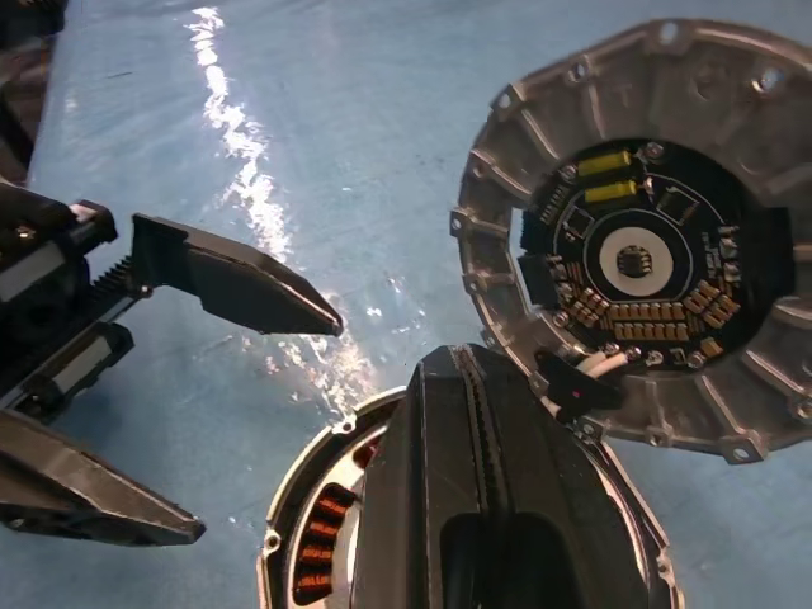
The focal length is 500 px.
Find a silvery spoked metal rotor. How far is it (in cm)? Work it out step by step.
Position in the image: (650, 155)
Opposite edges: (631, 29), (631, 438)
Size in the image = 438 - 29 = 409 px
Actual size: about 8.3 cm
Depth = focal length * actual size / size in the image = 500 * 8.3 / 409 = 10.1 cm
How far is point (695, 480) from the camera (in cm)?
16.3
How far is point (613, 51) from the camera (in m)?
0.09
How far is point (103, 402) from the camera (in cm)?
19.4
